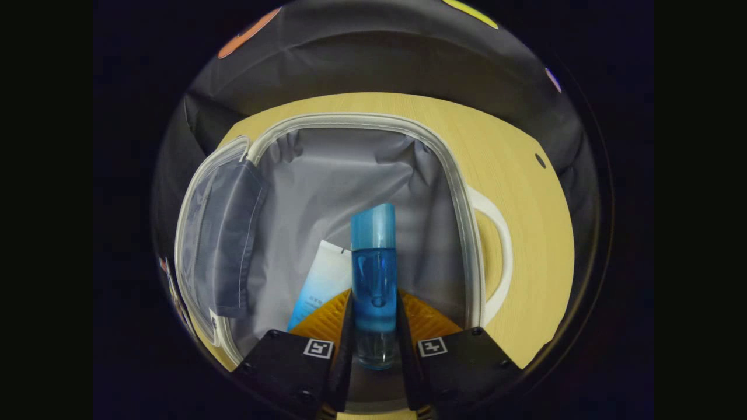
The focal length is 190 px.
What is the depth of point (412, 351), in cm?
6.9
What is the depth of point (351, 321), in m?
0.10
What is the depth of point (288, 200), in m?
0.22
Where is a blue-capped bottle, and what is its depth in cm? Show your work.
Position in the image: (372, 223)
Opposite edges: (352, 287), (396, 286)
Size in pixels = sqrt((396 - 352)**2 + (287 - 286)**2) = 44 px
Physical size ~ 2.8 cm
Distance from the camera = focal length * physical size / size in pixels = 190 * 2.8 / 44 = 12.1 cm
